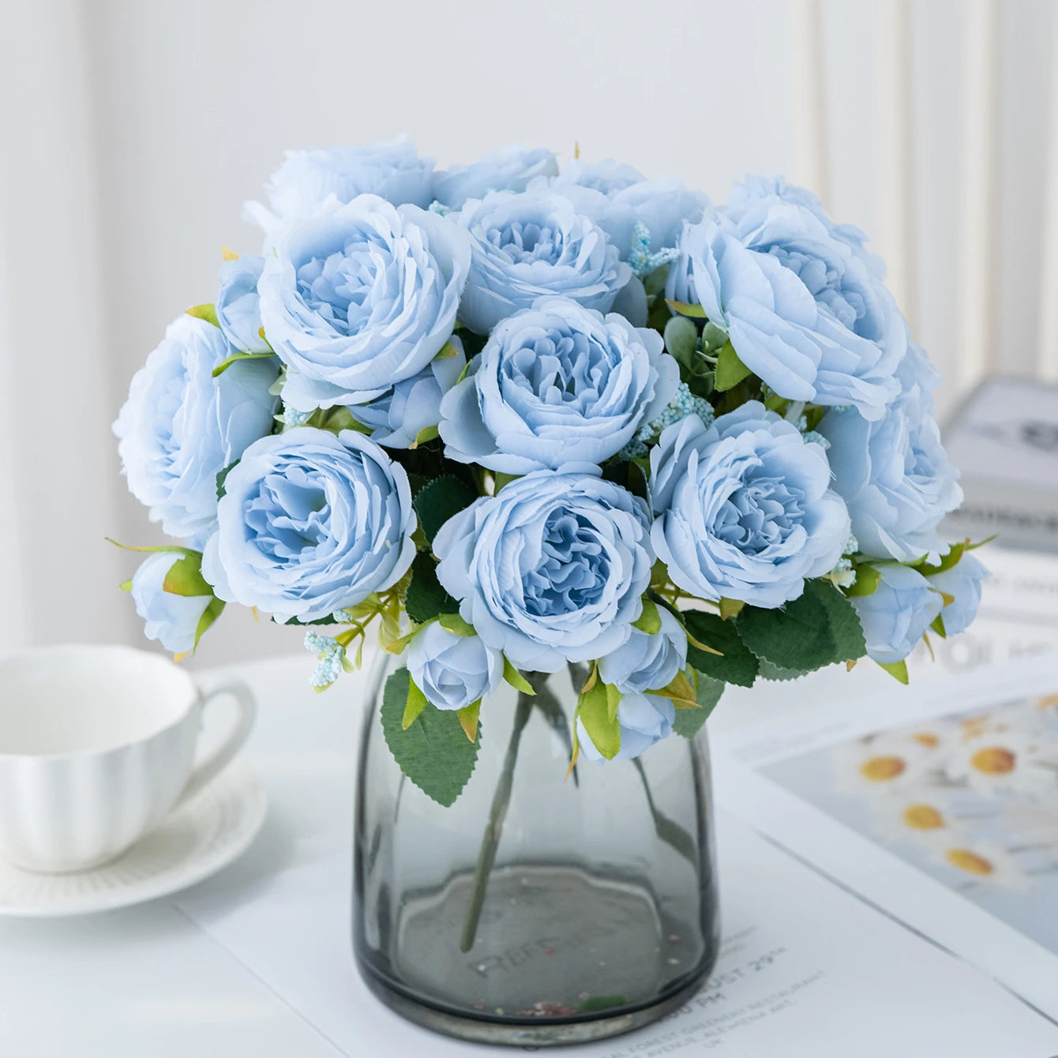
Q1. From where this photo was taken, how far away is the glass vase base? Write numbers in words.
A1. seventy centimetres

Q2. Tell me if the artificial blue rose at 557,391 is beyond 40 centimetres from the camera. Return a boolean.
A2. true

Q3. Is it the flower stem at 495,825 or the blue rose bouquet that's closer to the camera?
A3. the blue rose bouquet

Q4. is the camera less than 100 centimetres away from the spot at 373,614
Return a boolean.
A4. true

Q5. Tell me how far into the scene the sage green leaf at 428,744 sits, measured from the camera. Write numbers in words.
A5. sixty-three centimetres

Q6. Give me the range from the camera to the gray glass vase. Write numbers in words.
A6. seventy centimetres

